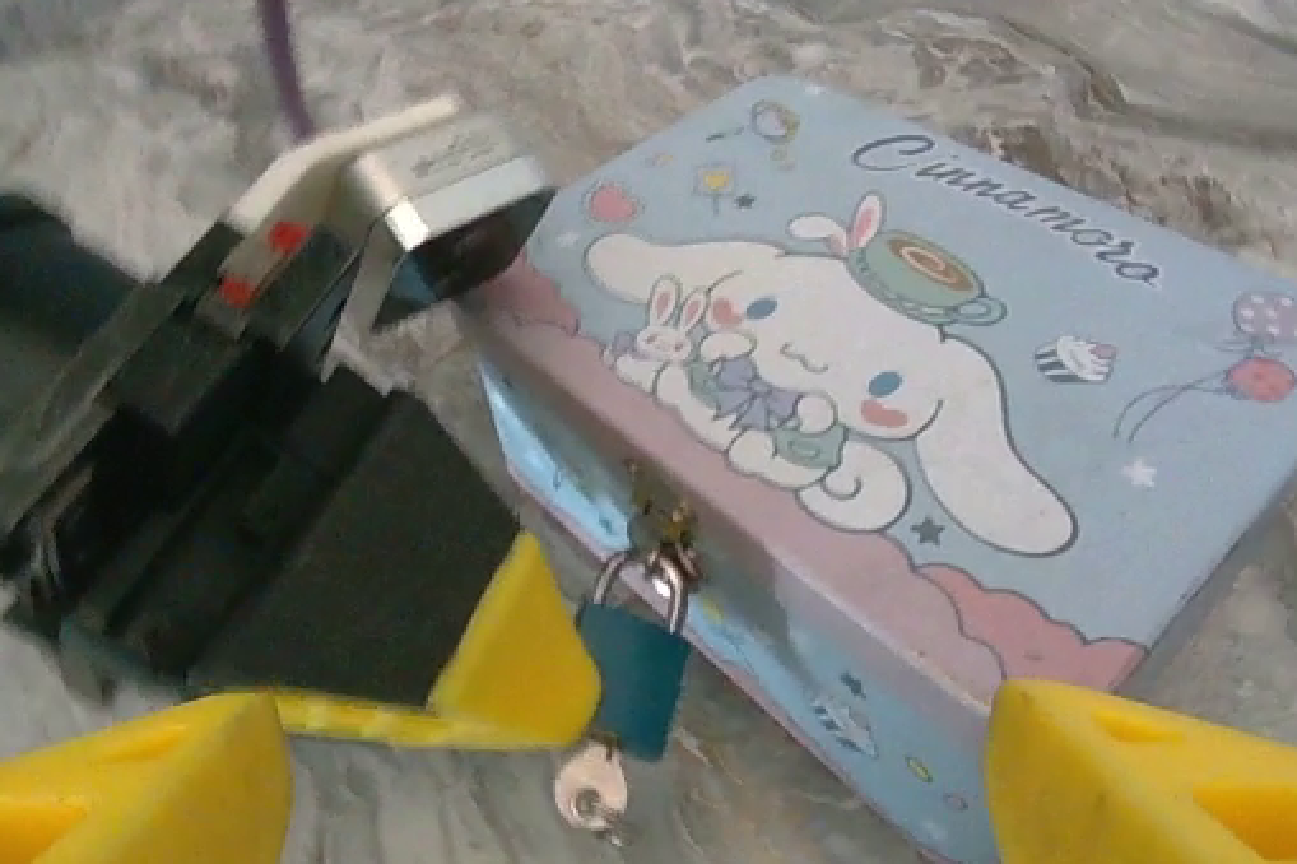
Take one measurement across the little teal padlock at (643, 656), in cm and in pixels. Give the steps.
Physical size ≈ 2.1 cm
Edge pixels: (591, 658), (690, 655)
Size in pixels = √((690 - 591)² + (658 - 655)²) = 99 px
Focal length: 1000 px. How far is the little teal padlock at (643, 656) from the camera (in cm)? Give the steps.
Distance from the camera = focal length · physical size / size in pixels = 1000 · 2.1 / 99 = 21.2 cm
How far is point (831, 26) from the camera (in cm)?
47.1
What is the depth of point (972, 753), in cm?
16.3
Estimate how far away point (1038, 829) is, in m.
0.08
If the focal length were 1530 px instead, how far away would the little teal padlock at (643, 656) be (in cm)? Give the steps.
Distance from the camera = focal length · physical size / size in pixels = 1530 · 2.1 / 99 = 32.5 cm
